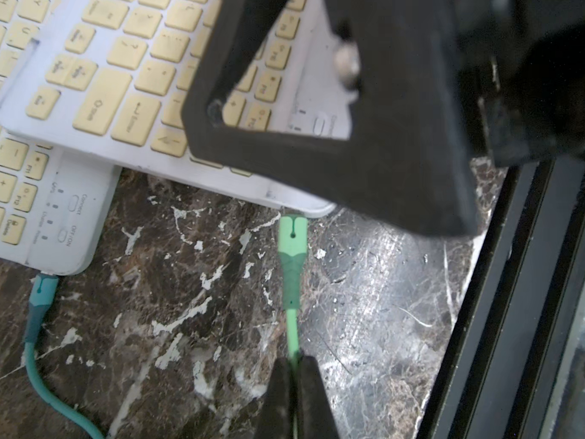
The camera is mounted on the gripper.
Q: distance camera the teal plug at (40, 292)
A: About 14.9 cm.
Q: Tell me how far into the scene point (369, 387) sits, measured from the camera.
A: About 16.1 cm.
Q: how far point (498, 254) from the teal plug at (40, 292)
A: About 25.4 cm.
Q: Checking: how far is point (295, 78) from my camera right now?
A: About 14.3 cm.
